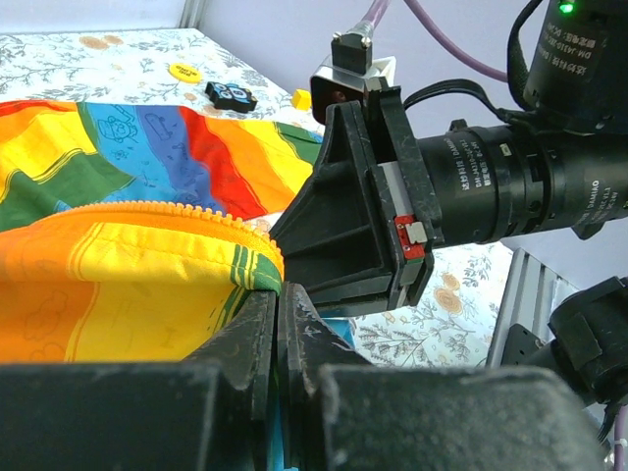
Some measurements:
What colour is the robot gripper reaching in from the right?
The gripper is black.

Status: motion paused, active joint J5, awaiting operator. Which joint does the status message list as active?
Joint J5

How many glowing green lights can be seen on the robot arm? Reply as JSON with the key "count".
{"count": 1}

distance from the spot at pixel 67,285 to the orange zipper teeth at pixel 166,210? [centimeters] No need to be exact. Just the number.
4

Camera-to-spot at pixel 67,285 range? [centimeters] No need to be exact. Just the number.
14

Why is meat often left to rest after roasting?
Resting lets the juices settle back through the meat, so less runs out when it is cut.

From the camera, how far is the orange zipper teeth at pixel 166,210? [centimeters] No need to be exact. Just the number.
14

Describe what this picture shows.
Robot grippers are holding a brightly coloured fabric item with a zip above a table with a floral-patterned covering.

